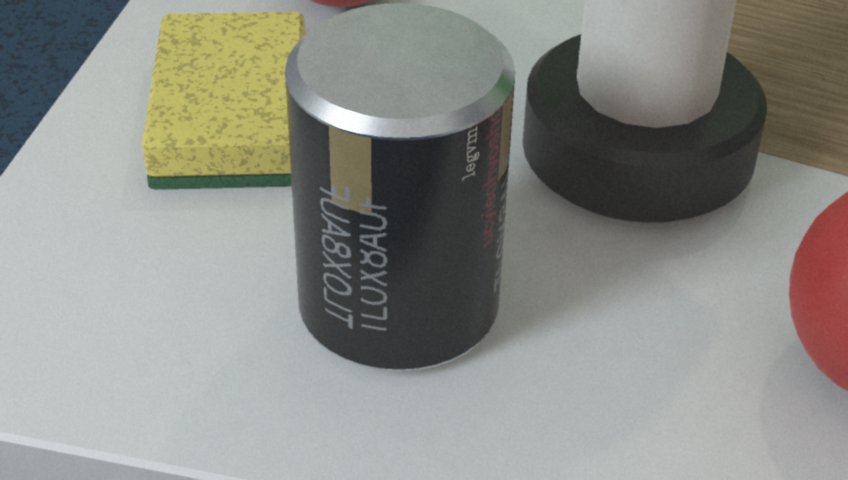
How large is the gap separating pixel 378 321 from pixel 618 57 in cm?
14.4

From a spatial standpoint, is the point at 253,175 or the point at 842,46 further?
the point at 842,46

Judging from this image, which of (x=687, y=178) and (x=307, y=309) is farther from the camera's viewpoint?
(x=687, y=178)

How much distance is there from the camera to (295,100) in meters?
0.440

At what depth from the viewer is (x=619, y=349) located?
0.507 m

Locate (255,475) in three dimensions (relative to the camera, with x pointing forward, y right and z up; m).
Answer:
(0.461, -0.055, -0.077)

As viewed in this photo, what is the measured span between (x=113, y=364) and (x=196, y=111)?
12.3 centimetres

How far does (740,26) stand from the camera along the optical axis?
2.197 feet

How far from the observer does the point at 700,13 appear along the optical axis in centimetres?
51.7

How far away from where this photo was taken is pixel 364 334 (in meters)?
0.482

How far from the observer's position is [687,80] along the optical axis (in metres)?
0.537

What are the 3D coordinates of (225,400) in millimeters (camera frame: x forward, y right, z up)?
(486, -69, -55)

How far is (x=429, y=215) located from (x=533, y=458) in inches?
3.56

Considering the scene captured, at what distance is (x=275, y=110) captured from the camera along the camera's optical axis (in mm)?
573

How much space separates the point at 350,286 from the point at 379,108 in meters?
0.070

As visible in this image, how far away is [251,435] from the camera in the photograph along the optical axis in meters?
0.474

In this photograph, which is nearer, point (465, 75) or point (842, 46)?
point (465, 75)

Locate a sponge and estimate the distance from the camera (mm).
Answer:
(220,101), 577 mm
